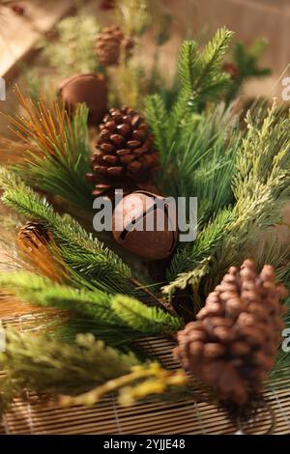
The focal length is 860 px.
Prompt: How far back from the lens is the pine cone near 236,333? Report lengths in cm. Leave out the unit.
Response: 42.9

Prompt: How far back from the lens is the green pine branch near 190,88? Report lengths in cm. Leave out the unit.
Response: 56.1

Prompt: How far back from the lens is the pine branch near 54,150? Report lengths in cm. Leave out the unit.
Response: 54.3

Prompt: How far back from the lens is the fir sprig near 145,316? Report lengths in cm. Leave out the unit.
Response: 44.8

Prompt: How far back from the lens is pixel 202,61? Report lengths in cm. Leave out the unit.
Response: 54.5

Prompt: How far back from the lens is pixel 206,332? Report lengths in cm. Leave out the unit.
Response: 43.8

